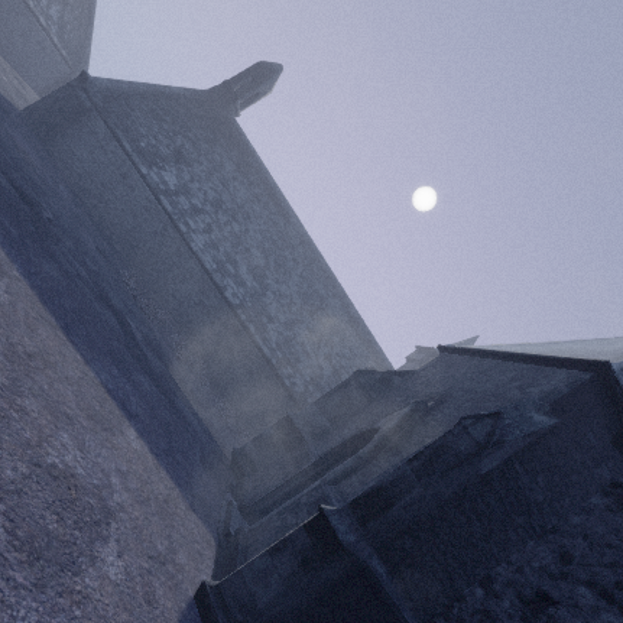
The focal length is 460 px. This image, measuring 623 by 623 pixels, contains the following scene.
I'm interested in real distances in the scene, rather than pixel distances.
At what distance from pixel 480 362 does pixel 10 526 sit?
34.1ft

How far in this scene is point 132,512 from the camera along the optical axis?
258 inches

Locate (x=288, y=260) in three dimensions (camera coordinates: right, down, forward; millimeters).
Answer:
(-1289, -2682, 26284)

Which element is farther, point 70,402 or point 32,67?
point 32,67

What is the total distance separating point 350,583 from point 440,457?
253 cm

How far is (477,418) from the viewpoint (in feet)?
22.8

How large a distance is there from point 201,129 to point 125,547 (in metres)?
24.1

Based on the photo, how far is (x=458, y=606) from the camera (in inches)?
213

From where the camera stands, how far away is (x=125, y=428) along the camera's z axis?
8.42m

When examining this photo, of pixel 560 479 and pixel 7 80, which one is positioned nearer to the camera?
pixel 560 479

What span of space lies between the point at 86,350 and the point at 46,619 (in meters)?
6.11

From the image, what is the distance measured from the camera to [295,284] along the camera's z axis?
84.6ft

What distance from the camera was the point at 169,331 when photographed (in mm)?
20203

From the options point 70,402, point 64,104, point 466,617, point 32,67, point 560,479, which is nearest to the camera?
point 466,617

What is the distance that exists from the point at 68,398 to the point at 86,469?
1428 mm

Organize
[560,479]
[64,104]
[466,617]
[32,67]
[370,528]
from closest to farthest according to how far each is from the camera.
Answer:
[466,617] → [370,528] → [560,479] → [64,104] → [32,67]

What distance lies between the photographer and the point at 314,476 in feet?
36.8

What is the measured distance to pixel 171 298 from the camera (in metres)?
21.4

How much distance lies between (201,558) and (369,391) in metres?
7.71

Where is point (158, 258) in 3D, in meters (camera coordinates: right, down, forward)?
(-6.97, -2.32, 21.47)

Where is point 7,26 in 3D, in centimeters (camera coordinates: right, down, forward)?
(-1650, -1526, 2711)

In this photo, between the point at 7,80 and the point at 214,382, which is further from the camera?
the point at 7,80

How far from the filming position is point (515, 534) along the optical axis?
7695 millimetres
